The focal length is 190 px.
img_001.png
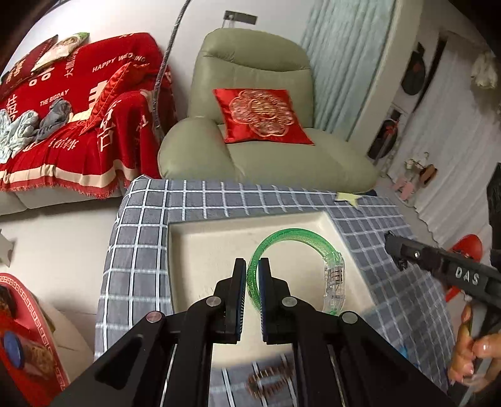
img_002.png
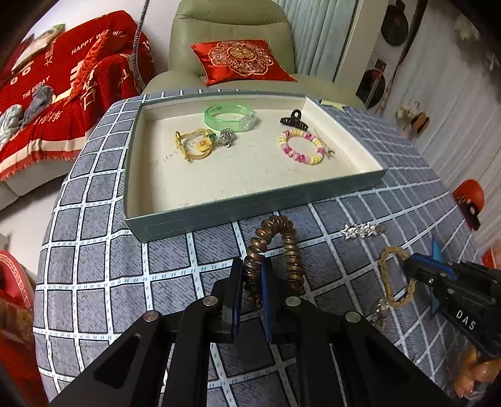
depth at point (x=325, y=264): 15.2 cm
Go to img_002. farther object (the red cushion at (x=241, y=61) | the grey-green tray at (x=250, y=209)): the red cushion
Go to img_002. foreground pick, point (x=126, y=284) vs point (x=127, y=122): point (x=126, y=284)
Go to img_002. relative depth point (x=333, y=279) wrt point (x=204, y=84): -47.5 cm
